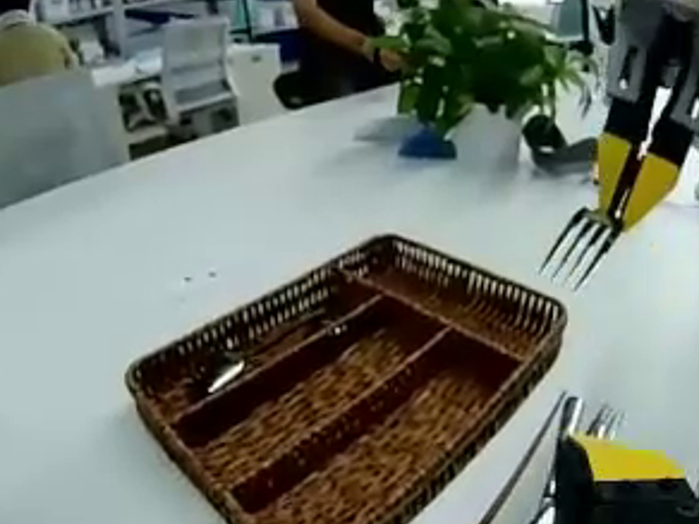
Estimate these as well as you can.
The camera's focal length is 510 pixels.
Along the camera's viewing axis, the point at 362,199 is 84.0 cm out.
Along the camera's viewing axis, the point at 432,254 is 57.9 cm out.
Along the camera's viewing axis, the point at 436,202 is 81.6 cm out.
